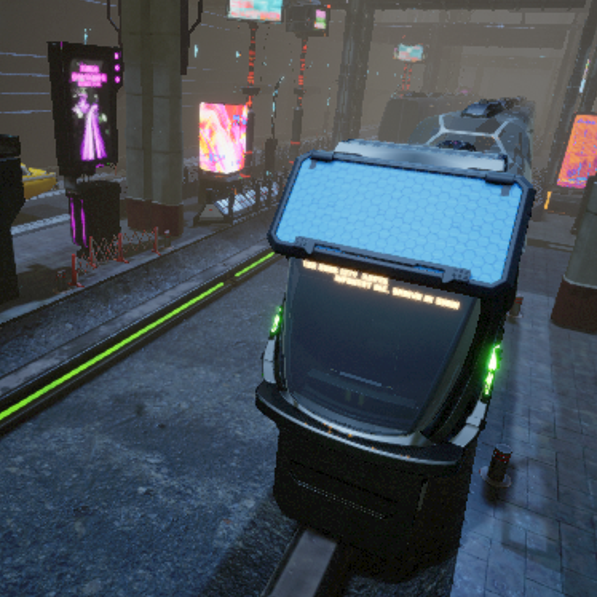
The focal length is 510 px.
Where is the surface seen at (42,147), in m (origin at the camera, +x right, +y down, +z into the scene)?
(-14.74, -8.64, 27.73)

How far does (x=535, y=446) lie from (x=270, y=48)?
49460mm

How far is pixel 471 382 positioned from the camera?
5.97m

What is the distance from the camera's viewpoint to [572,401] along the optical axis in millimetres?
10614

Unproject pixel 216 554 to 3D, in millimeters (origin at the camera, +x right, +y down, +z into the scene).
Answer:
(-1258, 3806, 7623)

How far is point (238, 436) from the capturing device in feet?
33.2

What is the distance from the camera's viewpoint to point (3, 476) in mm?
8422

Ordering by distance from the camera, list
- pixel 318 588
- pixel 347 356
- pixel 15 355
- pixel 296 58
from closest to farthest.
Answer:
1. pixel 318 588
2. pixel 347 356
3. pixel 15 355
4. pixel 296 58

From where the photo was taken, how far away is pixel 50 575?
6.94 metres

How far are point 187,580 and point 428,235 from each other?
226 inches

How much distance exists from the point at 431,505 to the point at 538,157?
49.9m

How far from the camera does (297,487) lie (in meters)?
7.07

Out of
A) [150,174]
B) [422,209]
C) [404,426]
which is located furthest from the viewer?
[150,174]

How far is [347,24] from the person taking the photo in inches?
1301

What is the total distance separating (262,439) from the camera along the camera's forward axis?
1013 centimetres

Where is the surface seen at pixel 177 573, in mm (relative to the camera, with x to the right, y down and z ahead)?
(-1747, 3914, 7248)

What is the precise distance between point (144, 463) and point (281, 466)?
337 cm

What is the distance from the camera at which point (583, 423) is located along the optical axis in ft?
32.6

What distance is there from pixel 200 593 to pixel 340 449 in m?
3.15

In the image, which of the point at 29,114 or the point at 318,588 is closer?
the point at 318,588

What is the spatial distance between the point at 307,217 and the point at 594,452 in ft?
22.4

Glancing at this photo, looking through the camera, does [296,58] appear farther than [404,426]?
Yes

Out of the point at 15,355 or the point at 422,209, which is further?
the point at 15,355
